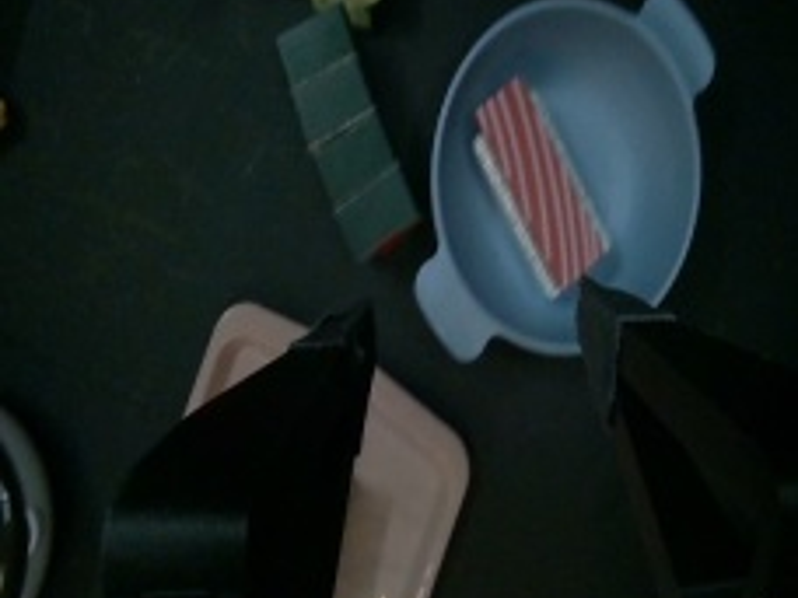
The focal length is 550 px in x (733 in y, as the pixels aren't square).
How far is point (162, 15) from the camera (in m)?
0.302
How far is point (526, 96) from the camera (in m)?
0.262
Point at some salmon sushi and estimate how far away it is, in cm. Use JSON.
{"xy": [540, 180], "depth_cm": 26.2}
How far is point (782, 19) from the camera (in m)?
0.293
